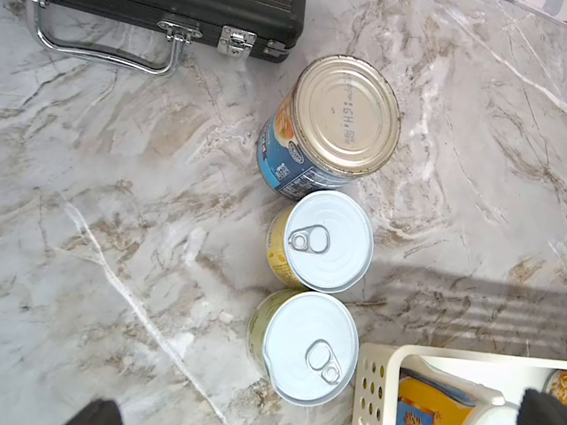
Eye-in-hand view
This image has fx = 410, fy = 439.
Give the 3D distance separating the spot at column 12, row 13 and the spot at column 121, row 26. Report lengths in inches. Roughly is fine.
3

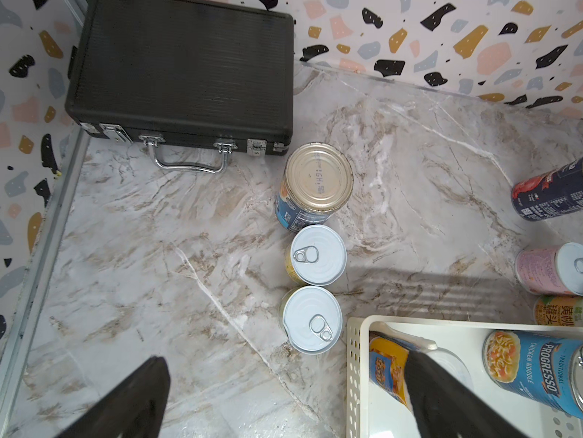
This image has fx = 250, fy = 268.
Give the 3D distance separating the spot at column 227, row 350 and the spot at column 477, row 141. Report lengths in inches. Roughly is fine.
22

